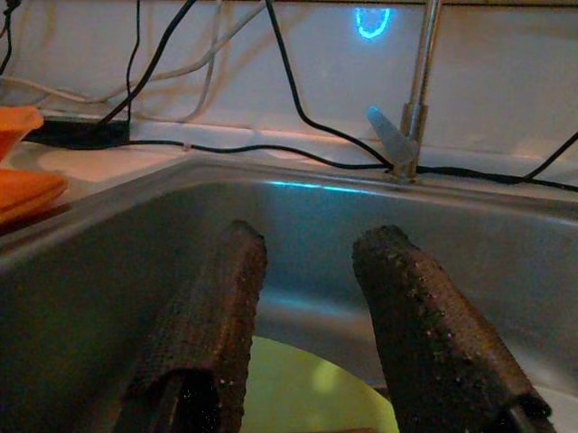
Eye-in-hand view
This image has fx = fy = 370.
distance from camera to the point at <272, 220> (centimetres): 43.5
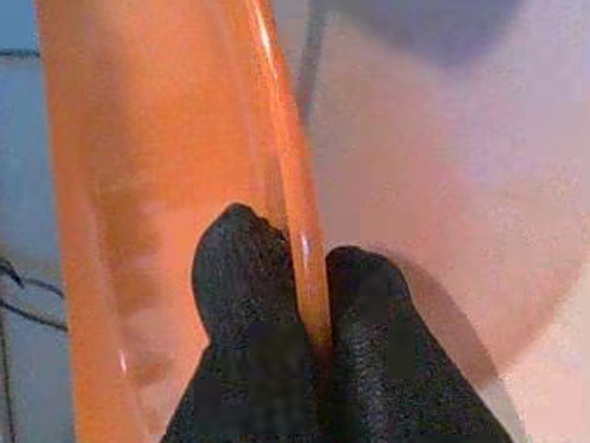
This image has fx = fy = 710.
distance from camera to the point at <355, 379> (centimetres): 6.9
